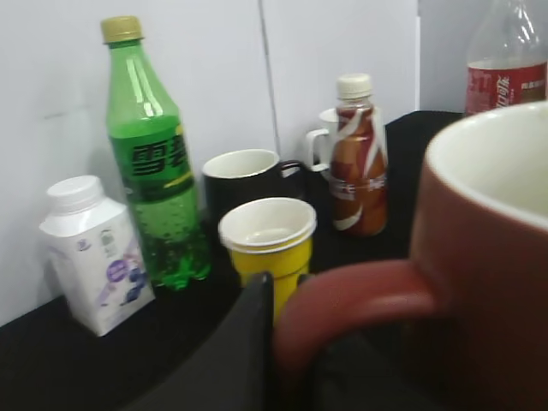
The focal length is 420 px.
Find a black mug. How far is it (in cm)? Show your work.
Position in the image: (244, 179)
Opposite edges: (205, 197), (279, 167)
Span in the image = √((279 - 205)² + (197 - 167)²) = 80 px
Actual span ≈ 8.1 cm
Distance = focal length · actual span / span in the image = 420 · 8.1 / 80 = 42.5 cm
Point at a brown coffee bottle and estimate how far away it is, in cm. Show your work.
Position in the image: (357, 163)
Opposite edges: (357, 74), (357, 235)
Span in the image = 235 - 74 = 161 px
Actual span ≈ 16.1 cm
Distance = focal length · actual span / span in the image = 420 · 16.1 / 161 = 42.0 cm
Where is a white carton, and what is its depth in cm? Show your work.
Position in the image: (94, 253)
Opposite edges: (68, 178), (117, 325)
Span in the image = √((117 - 68)² + (325 - 178)²) = 155 px
Actual span ≈ 12.6 cm
Distance = focal length · actual span / span in the image = 420 · 12.6 / 155 = 34.1 cm
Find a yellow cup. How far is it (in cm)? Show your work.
Position in the image: (267, 244)
Opposite edges: (237, 273), (311, 239)
Span in the image = √((311 - 237)² + (273 - 239)²) = 81 px
Actual span ≈ 6.0 cm
Distance = focal length · actual span / span in the image = 420 · 6.0 / 81 = 31.1 cm
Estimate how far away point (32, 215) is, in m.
0.371
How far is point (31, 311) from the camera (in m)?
0.385
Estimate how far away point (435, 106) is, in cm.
87.6
